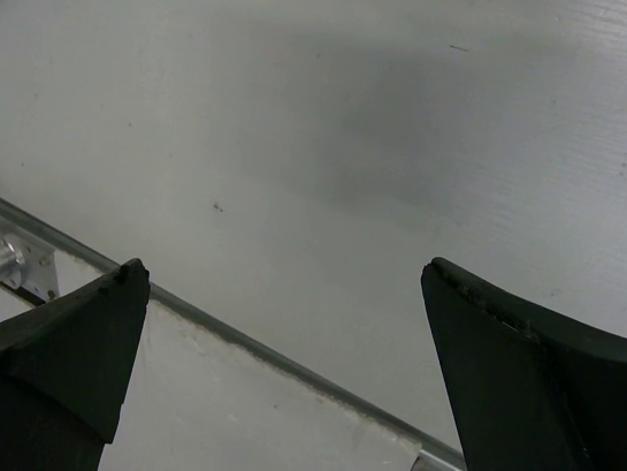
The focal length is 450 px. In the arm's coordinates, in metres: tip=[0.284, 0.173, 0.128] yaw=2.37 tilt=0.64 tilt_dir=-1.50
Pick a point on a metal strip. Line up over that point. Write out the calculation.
Metal strip: at (438, 454)
Where the gripper would land: (403, 149)
Gap right in the picture: about 0.051 m
Gap up in the picture: about -0.233 m
Picture right, in the arm's axes = (cos(yaw), sin(yaw)) = (cos(2.37), sin(2.37)) = (-0.717, 0.697)
Picture up, in the arm's axes = (-sin(yaw), cos(yaw)) = (-0.697, -0.717)
Move = gap right * picture right + gap up * picture up = 0.051 * (-0.717, 0.697) + (-0.233) * (-0.697, -0.717) = (0.126, 0.203) m
Goal = tip + move = (0.284, 0.173) + (0.126, 0.203) = (0.410, 0.376) m
Length of the move = sqrt(0.126^2 + 0.203^2) = 0.239 m
Lined up before the move (within 0.02 m)? 0.239 >= 0.02, so no
